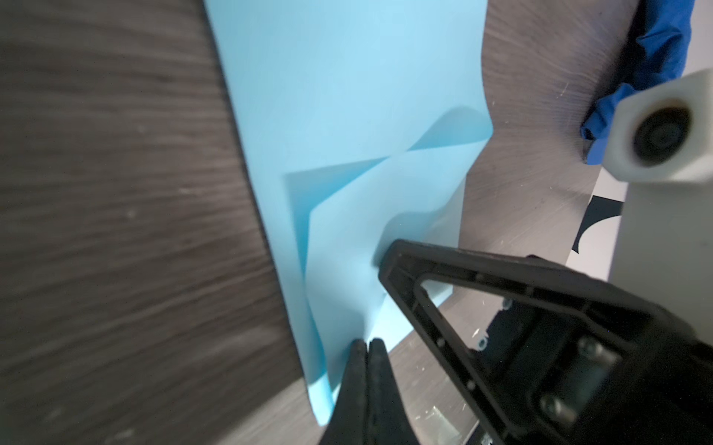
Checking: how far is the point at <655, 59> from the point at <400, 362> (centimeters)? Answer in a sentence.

A string stretched from the point at <655, 59> to the point at <400, 362> would measure 35.8cm.

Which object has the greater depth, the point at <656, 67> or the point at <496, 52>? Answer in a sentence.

In terms of distance to the camera, between the point at <656, 67> and the point at <496, 52> the larger belongs to the point at <656, 67>.

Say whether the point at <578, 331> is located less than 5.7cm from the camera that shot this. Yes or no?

no

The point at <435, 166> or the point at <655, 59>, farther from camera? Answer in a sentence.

Given the point at <435, 166> and the point at <655, 59>, the farther one from the lens is the point at <655, 59>.

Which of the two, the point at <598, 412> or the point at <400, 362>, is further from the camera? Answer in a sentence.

Comparing how far the point at <598, 412> and the point at <400, 362> are from the camera, the farther is the point at <400, 362>.

